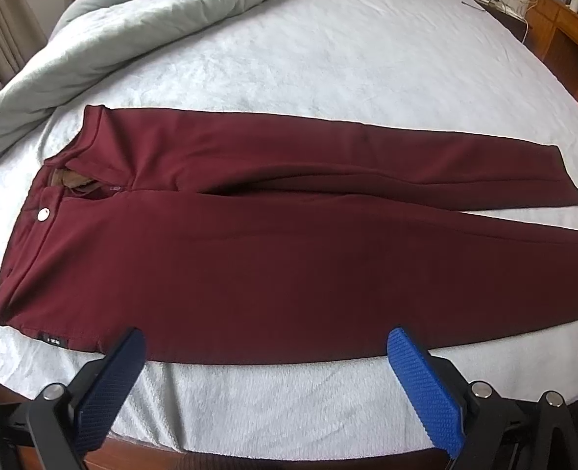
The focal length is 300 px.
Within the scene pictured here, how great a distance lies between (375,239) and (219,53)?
528mm

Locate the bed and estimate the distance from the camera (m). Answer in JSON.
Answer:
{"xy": [316, 35], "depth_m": 0.612}

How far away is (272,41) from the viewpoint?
1.930ft

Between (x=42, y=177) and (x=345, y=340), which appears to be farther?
(x=42, y=177)

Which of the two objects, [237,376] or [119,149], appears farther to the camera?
[119,149]

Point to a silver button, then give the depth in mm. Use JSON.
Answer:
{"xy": [44, 215], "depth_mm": 295}

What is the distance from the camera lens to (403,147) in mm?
395

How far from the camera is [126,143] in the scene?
363mm

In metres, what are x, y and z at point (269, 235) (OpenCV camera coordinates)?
(-0.019, 0.000, 0.300)

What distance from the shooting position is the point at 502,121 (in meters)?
0.45

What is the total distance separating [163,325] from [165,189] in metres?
0.15

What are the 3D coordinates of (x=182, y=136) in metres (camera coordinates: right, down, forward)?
(-0.145, -0.138, 0.382)

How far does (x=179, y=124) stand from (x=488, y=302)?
18.06 inches

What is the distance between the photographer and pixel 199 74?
50.6 cm

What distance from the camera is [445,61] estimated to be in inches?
22.60

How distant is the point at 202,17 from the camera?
0.60 metres

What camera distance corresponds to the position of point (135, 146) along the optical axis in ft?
1.19

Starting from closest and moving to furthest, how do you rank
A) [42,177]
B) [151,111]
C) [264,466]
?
[264,466] < [42,177] < [151,111]

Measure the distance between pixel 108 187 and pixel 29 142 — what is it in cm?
32.0
